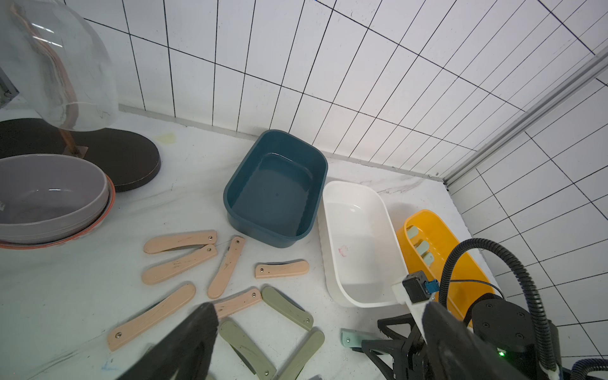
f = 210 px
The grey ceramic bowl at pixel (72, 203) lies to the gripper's left.
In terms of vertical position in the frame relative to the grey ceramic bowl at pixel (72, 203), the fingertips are further down.
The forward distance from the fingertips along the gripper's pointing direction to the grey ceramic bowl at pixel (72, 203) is 187 millimetres.
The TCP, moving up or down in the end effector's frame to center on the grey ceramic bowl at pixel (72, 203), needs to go 55 millimetres down.
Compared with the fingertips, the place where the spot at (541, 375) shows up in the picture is lower.
